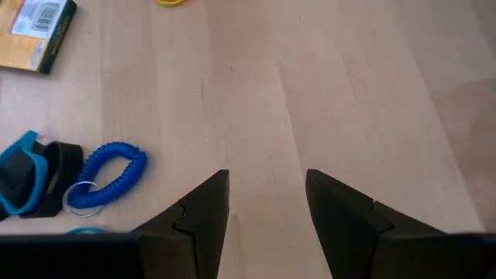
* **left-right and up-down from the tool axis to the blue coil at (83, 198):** left: 0.12 metres, down: 0.04 metres
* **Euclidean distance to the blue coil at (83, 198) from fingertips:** 0.14 metres
